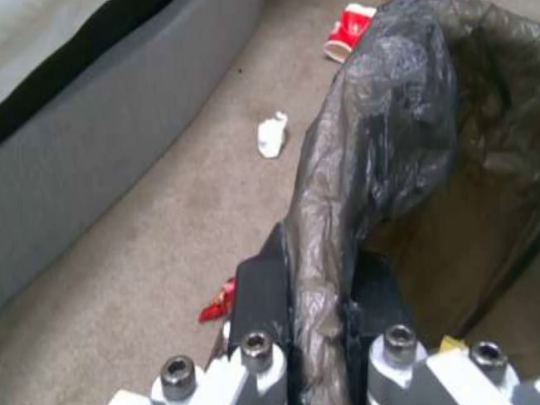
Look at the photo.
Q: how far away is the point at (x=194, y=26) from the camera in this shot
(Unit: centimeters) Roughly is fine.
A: 83 centimeters
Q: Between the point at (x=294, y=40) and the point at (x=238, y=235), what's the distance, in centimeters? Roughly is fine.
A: 56 centimeters
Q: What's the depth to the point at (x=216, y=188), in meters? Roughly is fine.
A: 0.71 meters
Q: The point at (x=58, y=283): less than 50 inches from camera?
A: yep
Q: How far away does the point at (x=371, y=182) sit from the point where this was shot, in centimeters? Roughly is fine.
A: 13 centimeters
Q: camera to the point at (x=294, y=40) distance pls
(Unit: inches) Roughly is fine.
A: 42 inches
